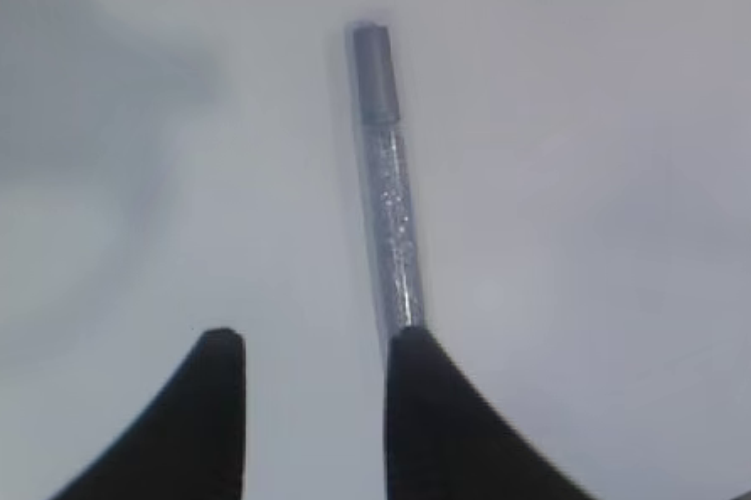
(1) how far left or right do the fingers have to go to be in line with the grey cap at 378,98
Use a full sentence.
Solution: I need to move sideways to line up with the grey cap at 378,98, and the move is 0.9 in to the right.
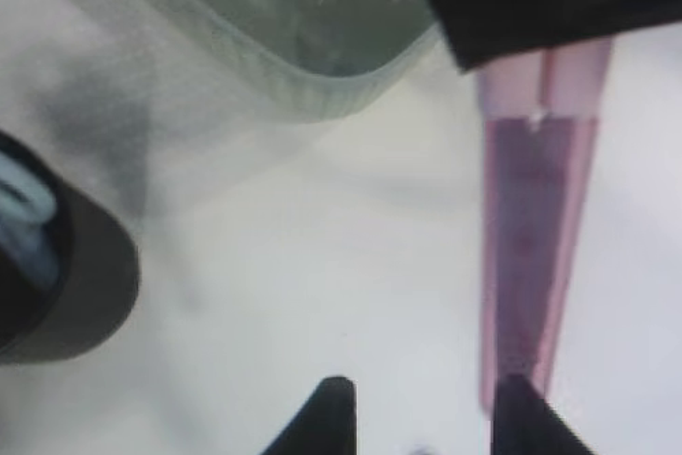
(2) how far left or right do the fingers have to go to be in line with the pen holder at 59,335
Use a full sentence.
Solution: I need to move sideways to line up with the pen holder at 59,335, and the move is 5.0 in to the left.
